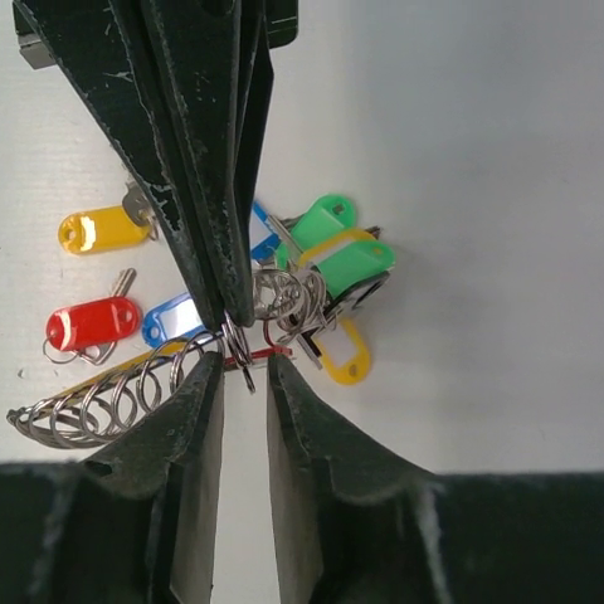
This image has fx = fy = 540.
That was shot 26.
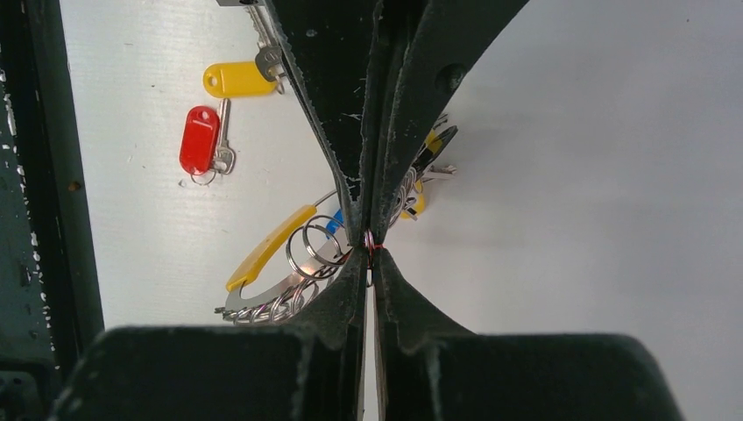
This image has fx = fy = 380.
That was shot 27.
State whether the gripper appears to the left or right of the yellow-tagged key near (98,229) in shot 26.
Right.

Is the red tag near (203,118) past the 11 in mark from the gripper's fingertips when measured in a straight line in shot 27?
No.

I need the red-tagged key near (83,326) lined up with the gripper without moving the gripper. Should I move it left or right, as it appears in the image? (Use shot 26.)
Right.

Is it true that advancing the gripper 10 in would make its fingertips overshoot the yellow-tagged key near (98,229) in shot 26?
Yes.

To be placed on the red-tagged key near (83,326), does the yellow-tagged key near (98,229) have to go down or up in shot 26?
Down.

